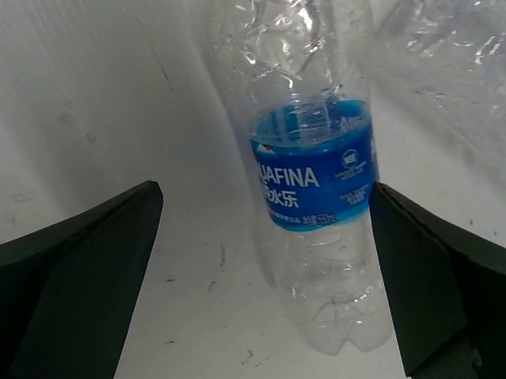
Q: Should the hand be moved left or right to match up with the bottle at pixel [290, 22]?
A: right
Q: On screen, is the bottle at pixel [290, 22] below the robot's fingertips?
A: no
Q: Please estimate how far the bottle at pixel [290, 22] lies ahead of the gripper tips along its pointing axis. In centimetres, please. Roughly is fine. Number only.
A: 9
